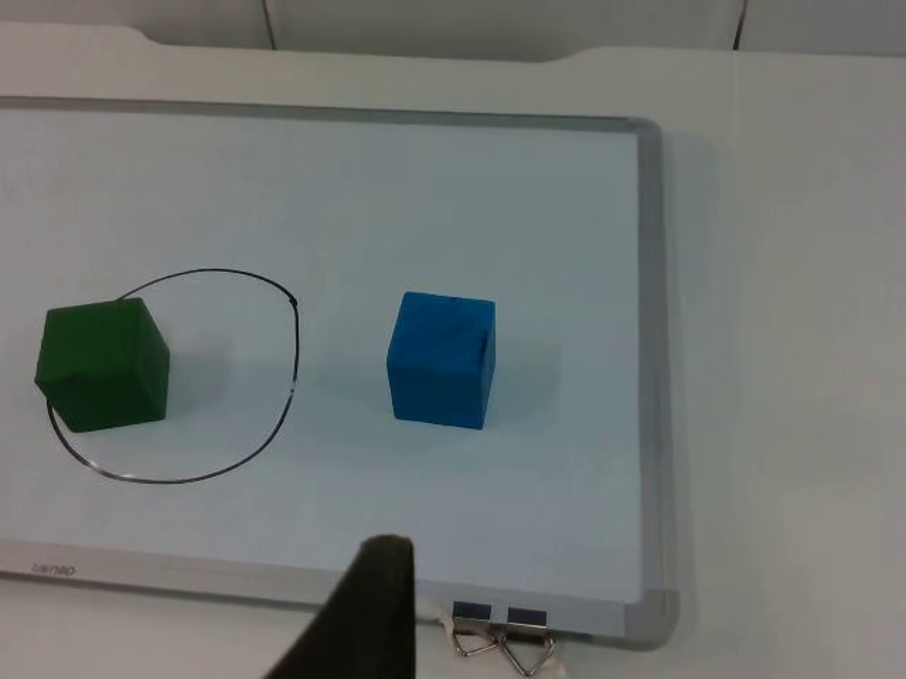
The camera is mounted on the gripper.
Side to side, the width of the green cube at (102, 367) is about 7.3 cm.
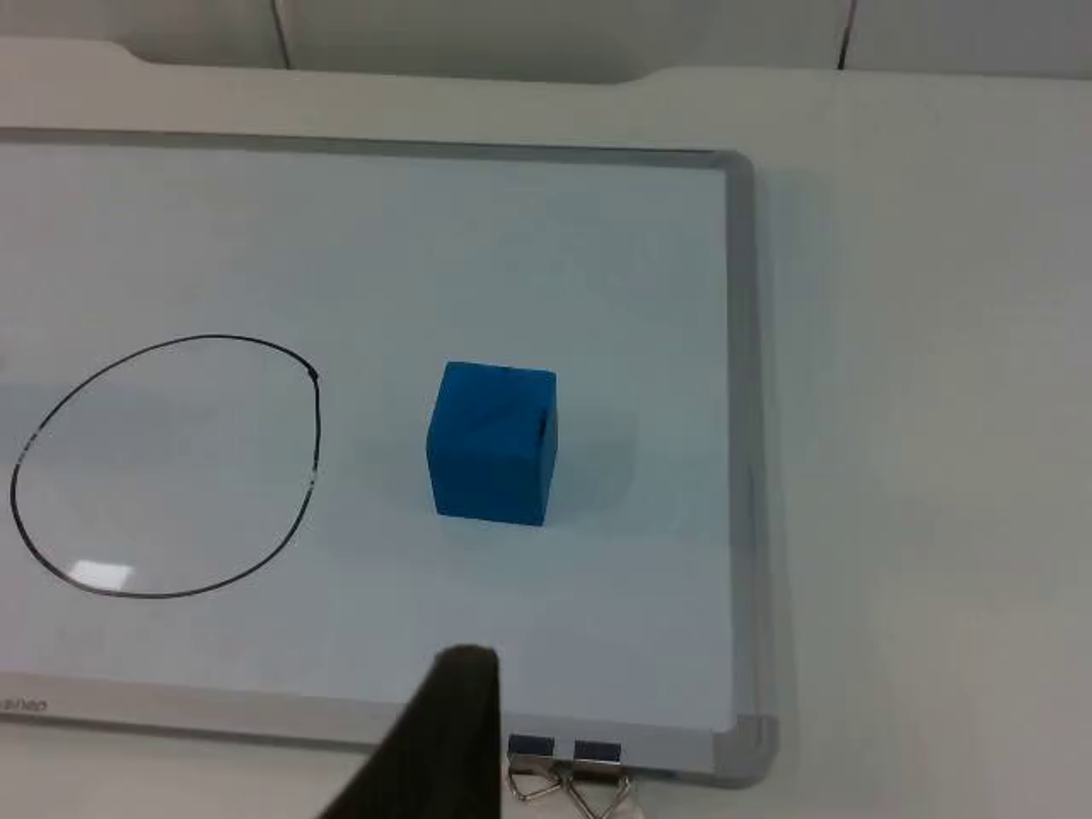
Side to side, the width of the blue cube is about 5.6 cm.
